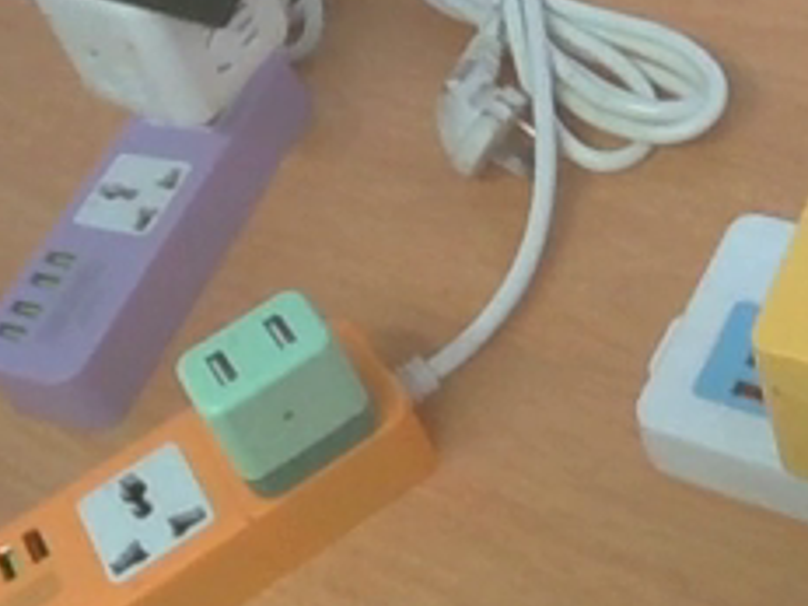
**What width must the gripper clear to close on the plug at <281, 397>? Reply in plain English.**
Maybe 39 millimetres.

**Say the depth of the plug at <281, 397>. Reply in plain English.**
It's 363 millimetres away.

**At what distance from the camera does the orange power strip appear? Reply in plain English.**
I'd say 387 millimetres.

